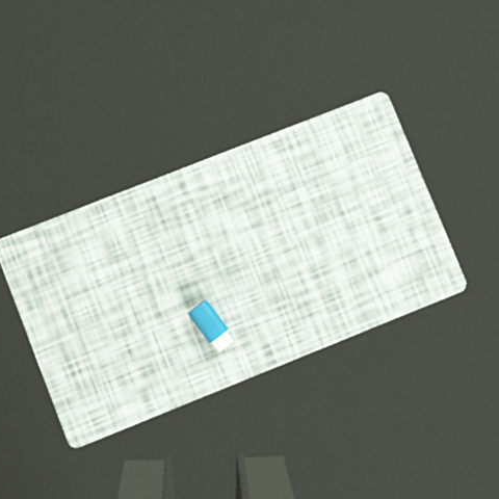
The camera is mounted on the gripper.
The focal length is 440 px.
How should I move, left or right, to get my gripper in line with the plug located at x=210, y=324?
Pretty sure it's right.

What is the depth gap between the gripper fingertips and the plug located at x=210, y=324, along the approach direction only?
It's 27.3 centimetres.

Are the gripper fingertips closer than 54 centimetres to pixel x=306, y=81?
Yes.

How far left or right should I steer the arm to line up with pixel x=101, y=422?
9.3 centimetres to the left or so.

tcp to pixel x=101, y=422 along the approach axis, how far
I'd say 25.2 centimetres.

